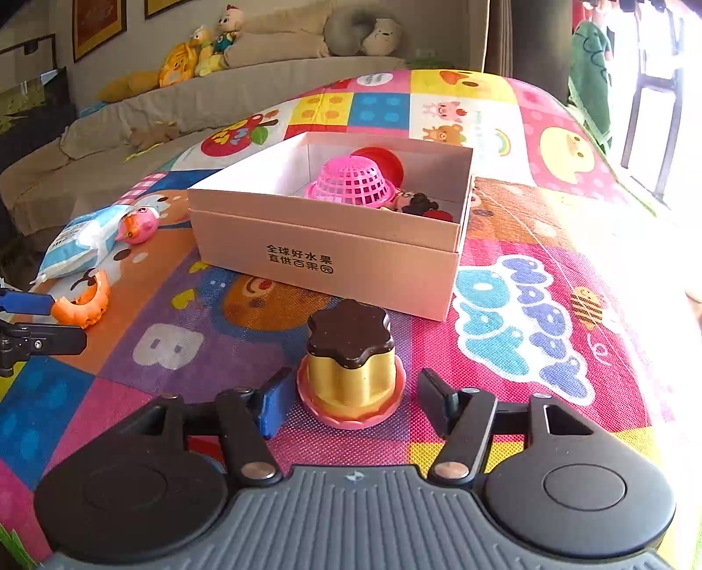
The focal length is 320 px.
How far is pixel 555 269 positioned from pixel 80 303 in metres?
0.400

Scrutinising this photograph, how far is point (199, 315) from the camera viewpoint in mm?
212

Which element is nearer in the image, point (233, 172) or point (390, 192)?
point (233, 172)

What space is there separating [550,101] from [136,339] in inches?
28.81

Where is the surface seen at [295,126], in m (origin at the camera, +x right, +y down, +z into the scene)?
(-0.097, -0.279, 0.485)

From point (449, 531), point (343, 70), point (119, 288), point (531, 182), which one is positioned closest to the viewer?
point (449, 531)

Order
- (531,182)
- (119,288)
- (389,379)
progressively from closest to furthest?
(389,379)
(119,288)
(531,182)

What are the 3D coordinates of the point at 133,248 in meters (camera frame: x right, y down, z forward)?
(-0.237, -0.050, 0.290)

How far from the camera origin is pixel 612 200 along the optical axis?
40.8 cm

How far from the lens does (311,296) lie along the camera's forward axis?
0.226 metres

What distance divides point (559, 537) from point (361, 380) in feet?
0.314

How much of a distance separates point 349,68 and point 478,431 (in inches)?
51.78

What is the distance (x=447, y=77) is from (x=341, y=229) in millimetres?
539

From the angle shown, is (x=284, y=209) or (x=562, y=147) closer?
(x=284, y=209)

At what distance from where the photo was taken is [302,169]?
36.9 cm

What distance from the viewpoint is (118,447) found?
51 millimetres

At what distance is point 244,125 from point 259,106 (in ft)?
2.736

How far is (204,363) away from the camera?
0.179 meters

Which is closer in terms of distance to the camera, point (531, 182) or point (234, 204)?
point (234, 204)

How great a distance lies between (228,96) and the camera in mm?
1159

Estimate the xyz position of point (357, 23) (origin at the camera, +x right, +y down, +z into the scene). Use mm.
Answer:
(13, -1115, 993)

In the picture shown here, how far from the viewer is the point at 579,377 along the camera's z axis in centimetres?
16.4

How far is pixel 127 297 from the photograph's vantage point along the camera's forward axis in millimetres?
228
